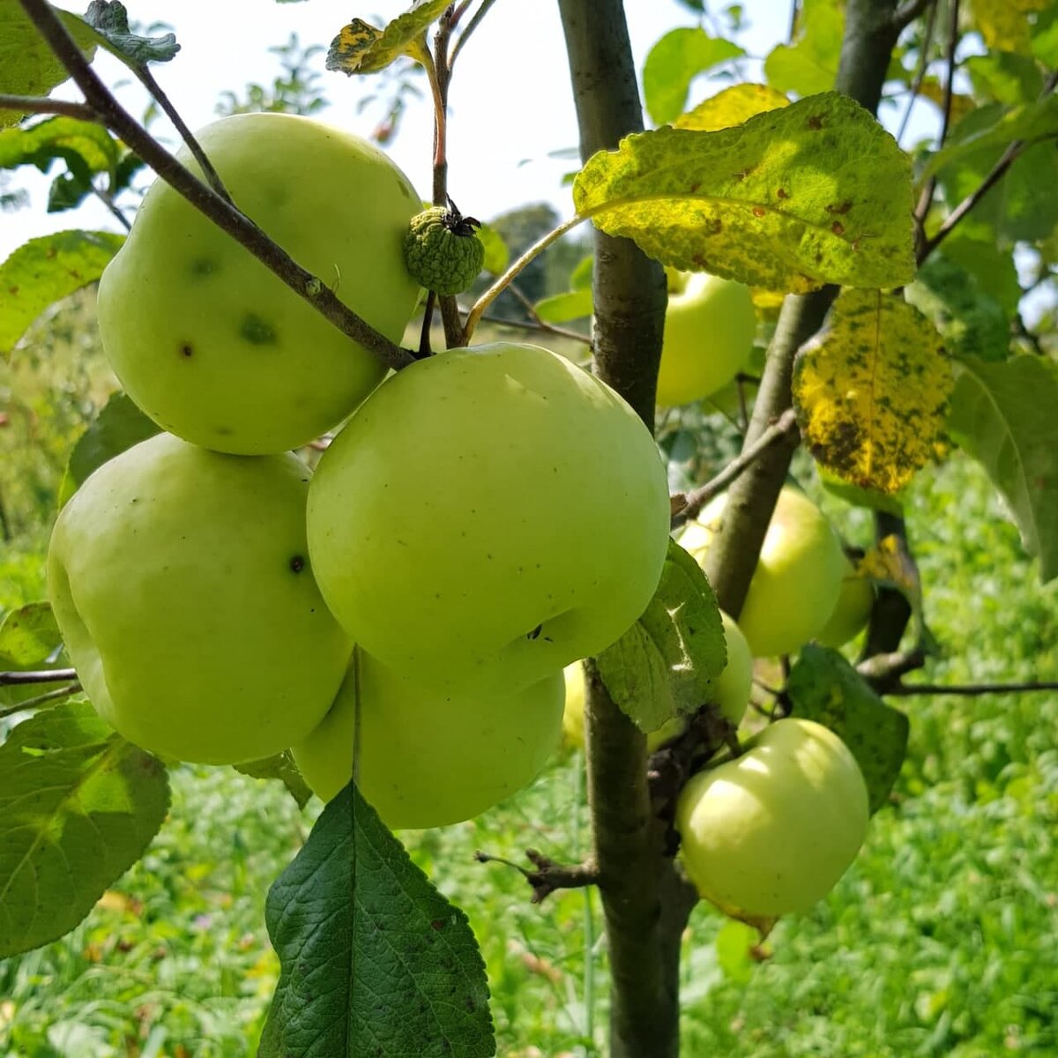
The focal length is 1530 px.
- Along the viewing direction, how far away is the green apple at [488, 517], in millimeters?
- About 300 millimeters from the camera.
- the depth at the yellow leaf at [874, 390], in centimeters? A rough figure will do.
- The depth is 48 centimeters.
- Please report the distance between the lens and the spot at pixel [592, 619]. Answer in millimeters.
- 325 millimeters or so.
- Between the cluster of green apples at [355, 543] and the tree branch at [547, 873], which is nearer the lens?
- That would be the cluster of green apples.
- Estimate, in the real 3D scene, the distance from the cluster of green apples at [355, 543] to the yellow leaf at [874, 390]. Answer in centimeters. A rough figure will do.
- roughly 23 centimeters
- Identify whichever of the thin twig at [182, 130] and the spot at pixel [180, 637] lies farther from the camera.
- The spot at pixel [180, 637], it's more distant.
